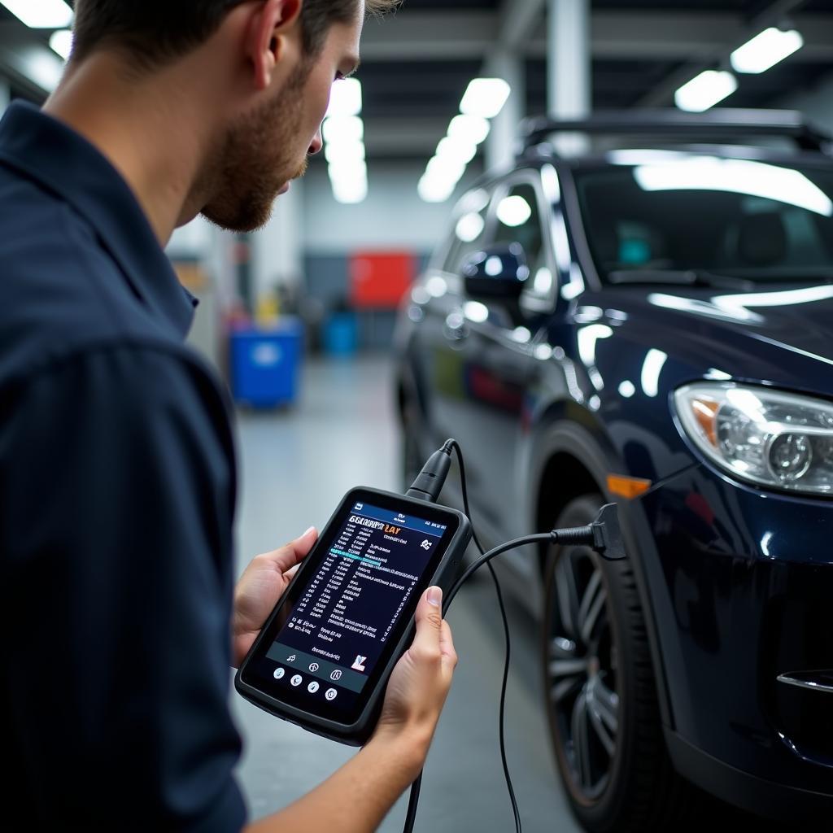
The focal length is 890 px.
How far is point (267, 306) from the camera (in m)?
10.297
